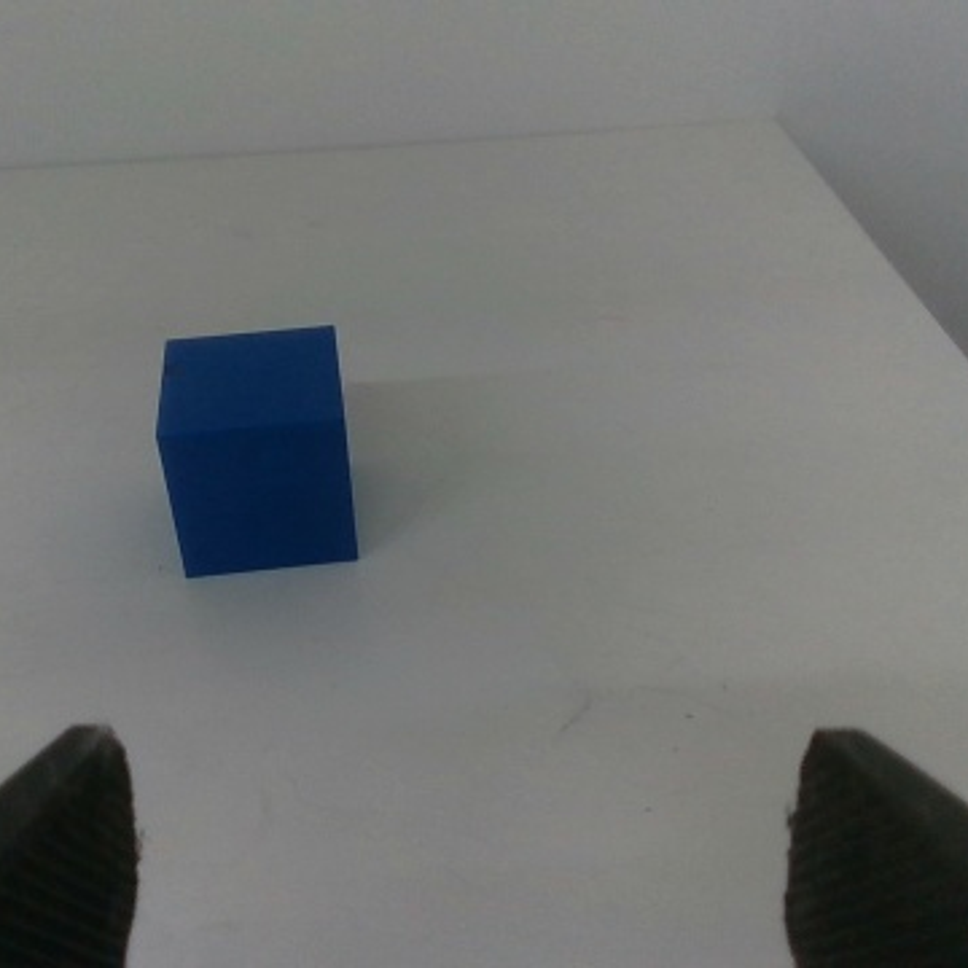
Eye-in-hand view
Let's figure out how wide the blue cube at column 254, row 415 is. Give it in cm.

5.0 cm

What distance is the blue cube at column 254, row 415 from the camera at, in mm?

327 mm

